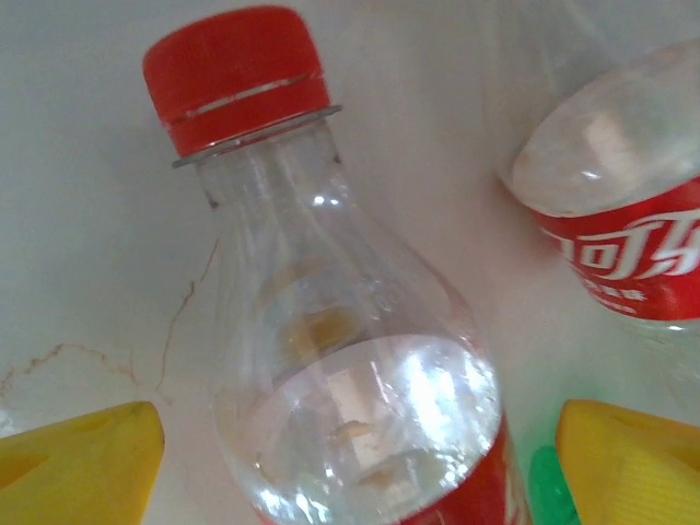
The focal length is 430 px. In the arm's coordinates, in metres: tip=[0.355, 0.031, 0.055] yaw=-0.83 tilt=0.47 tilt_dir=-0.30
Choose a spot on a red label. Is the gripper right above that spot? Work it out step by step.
Red label: at (632, 254)
Going straight down, the gripper lands at: (307, 357)
Error right in the picture: about 0.066 m
Error up in the picture: about 0.033 m
Picture right, in the arm's axes = (cos(yaw), sin(yaw)) = (cos(-0.83), sin(-0.83)) = (0.675, -0.738)
Picture up, in the arm's axes = (-sin(yaw), cos(yaw)) = (0.738, 0.675)
Move = error right * picture right + error up * picture up = 0.066 * (0.675, -0.738) + 0.033 * (0.738, 0.675) = (0.069, -0.026) m
Target = tip + move = (0.355, 0.031) + (0.069, -0.026) = (0.424, 0.005) m
Distance to move = sqrt(0.069^2 + (-0.026)^2) = 0.074 m
Lined up (within 0.02 m)? 0.074 >= 0.02, so no
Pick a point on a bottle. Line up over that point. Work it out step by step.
Bottle: at (606, 172)
Going straight down, the gripper lands at: (307, 357)
Error right in the picture: about 0.056 m
Error up in the picture: about 0.051 m
Picture right, in the arm's axes = (cos(yaw), sin(yaw)) = (cos(-0.83), sin(-0.83)) = (0.675, -0.738)
Picture up, in the arm's axes = (-sin(yaw), cos(yaw)) = (0.738, 0.675)
Move = error right * picture right + error up * picture up = 0.056 * (0.675, -0.738) + 0.051 * (0.738, 0.675) = (0.075, -0.007) m
Target = tip + move = (0.355, 0.031) + (0.075, -0.007) = (0.430, 0.024) m
Distance to move = sqrt(0.075^2 + (-0.007)^2) = 0.075 m
Lined up already (within 0.02 m)? 0.075 >= 0.02, so no
